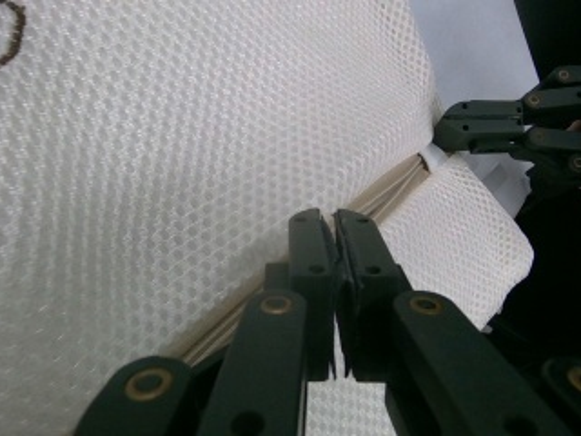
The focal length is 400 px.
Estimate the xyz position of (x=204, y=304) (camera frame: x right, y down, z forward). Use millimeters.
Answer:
(-22, 22, 99)

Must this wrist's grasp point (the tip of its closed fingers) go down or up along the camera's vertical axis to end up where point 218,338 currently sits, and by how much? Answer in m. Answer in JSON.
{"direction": "down", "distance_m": 0.024}

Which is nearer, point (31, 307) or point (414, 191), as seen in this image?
point (31, 307)

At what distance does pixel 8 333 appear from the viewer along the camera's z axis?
8.9 cm

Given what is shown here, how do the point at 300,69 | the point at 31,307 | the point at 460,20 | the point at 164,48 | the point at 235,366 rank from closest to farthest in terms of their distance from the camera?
the point at 235,366 < the point at 31,307 < the point at 164,48 < the point at 300,69 < the point at 460,20

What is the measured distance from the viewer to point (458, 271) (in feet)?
0.60

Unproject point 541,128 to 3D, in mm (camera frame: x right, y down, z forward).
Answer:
(125, -45, 194)

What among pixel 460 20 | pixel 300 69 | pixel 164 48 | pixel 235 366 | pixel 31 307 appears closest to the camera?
pixel 235 366

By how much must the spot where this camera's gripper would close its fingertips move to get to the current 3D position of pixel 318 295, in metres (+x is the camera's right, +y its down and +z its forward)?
(-0.004, 0.008, -0.033)

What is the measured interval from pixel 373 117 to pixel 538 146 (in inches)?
3.43

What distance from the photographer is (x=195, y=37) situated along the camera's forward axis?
0.13 metres

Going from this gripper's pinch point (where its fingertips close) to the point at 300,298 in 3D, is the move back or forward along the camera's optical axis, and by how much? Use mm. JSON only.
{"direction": "back", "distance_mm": 39}

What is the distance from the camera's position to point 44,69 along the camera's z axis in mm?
100

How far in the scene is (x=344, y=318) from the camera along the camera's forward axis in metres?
0.09

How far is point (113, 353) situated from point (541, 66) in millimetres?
383

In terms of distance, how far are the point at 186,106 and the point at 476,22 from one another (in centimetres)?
25.8

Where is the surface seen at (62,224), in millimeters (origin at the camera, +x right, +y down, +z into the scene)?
(-57, 2, 99)

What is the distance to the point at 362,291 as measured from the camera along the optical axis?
7.8 centimetres

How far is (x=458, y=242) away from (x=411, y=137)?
0.06 m

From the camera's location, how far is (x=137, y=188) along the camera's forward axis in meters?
0.11

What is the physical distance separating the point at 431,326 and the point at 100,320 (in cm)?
8.1

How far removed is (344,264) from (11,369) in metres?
0.08

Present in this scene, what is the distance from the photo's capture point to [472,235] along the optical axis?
0.19 m

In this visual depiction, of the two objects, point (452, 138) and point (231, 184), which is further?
point (452, 138)

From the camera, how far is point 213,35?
0.13m

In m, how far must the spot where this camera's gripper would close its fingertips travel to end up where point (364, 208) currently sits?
0.06

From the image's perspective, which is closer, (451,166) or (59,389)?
(59,389)
